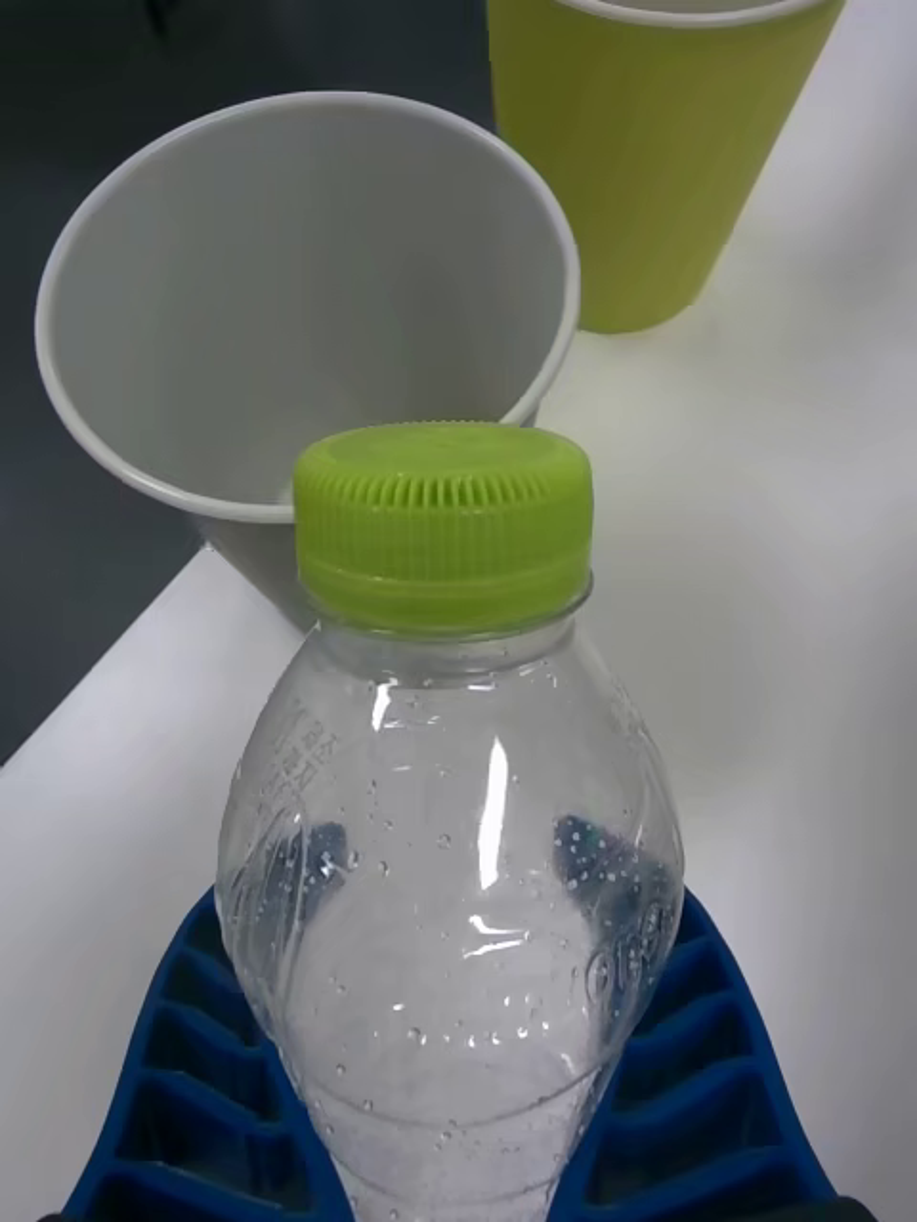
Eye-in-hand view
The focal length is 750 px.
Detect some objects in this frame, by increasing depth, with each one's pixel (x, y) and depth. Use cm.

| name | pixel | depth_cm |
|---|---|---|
| white paper cup | [264, 279] | 37.8 |
| yellow-green paper cup | [652, 125] | 38.3 |

